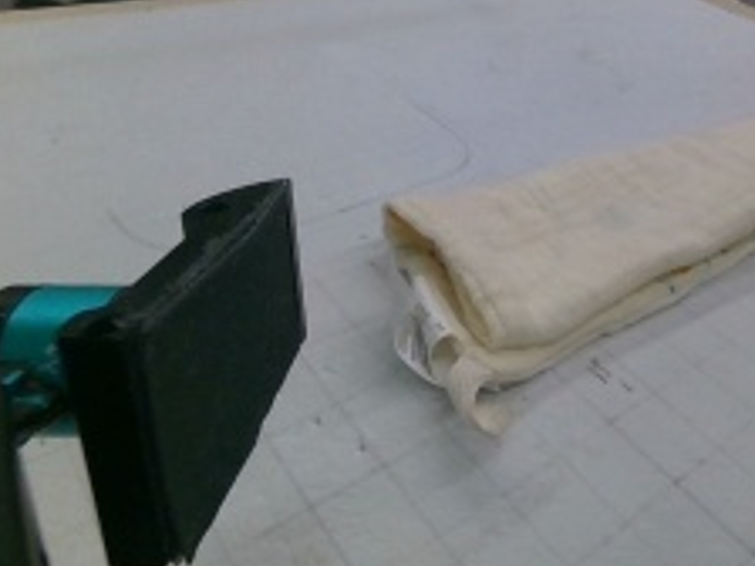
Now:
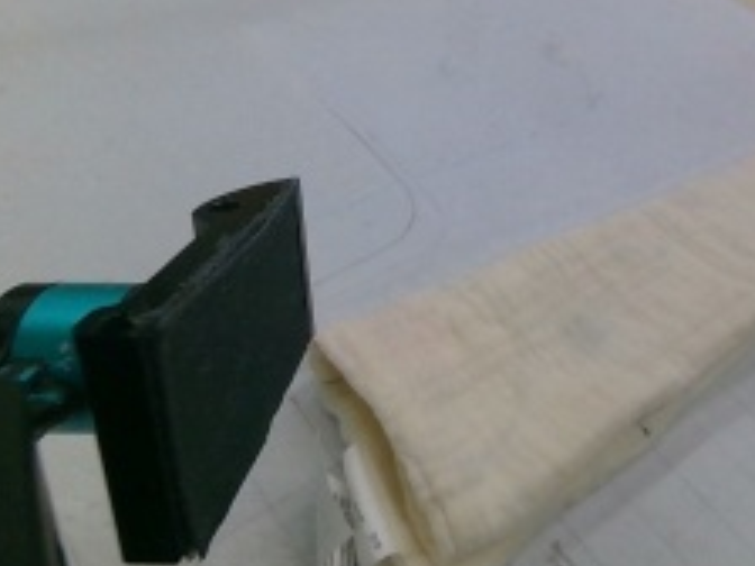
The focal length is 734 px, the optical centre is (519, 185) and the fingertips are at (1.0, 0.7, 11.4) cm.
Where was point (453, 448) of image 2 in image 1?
[503, 274]
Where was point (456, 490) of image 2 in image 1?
[505, 294]
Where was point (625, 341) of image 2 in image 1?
[650, 221]
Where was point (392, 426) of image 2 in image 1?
[450, 251]
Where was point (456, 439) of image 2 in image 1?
[505, 272]
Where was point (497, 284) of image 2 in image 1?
[538, 183]
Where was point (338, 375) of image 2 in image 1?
[407, 227]
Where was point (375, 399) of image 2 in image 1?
[436, 233]
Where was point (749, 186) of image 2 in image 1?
out of view
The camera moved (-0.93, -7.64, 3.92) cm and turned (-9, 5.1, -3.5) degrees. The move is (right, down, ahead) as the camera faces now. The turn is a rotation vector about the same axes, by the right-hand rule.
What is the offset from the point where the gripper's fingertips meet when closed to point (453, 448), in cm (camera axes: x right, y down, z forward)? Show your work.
In image 1: (503, 274)
Lens distortion: small
Corrected for the turn = (503, 274) rotated by (9, -5.1, 3.5) degrees = (436, 155)
Shift in y = 155 - 448 = -293 px
Pixels from centre = 155 - 185 = -30 px
Depth = (focal length * move down - pixels from centre * move ahead) / shift = (734 * (-7.64) - (-30) * 3.92) / (-293) = (-5607.76 - (-117.6)) / (-293) = -5490.16 / (-293) = 18.7 cm
Right of the camera = (x - centre x) * depth / focal length = (453 - 519) * 18.7 / 734 = -1.7 cm
Down from the camera = (y - centre y) * depth / focal length = (448 - 185) * 18.7 / 734 = 6.7 cm
Offset = (right, down, depth) - fingertips = (-1.7, 6.7, 18.7) - (1.0, 0.7, 11.4) = (-2.7, 6.0, 7.3) cm
Between the fingers? no
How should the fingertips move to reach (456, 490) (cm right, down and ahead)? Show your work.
In image 1: (505, 294)
Lens distortion: small
Corrected for the turn = (505, 294) rotated by (9, -5.1, 3.5) degrees = (437, 175)
Shift in y = 175 - 490 = -315 px
Pixels from centre = 175 - 185 = -10 px
Depth = (focal length * move down - pixels from centre * move ahead) / shift = (734 * (-7.64) - (-10) * 3.92) / (-315) = (-5607.76 - (-39.2)) / (-315) = -5568.56 / (-315) = 17.7 cm
Right of the camera = (x - centre x) * depth / focal length = (456 - 519) * 17.7 / 734 = -1.5 cm
Down from the camera = (y - centre y) * depth / focal length = (490 - 185) * 17.7 / 734 = 7.4 cm
Offset = (right, down, depth) - fingertips = (-1.5, 7.4, 17.7) - (1.0, 0.7, 11.4) = (-2.5, 6.7, 6.3) cm
Between the fingers? no
